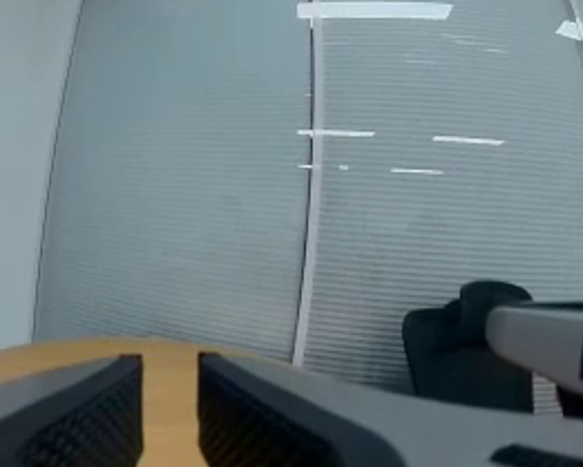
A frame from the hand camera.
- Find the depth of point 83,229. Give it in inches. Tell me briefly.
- The image puts point 83,229 at a depth of 41.0 inches.
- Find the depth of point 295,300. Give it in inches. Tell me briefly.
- The image puts point 295,300 at a depth of 42.3 inches.
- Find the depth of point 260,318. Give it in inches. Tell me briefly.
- The image puts point 260,318 at a depth of 42.1 inches.
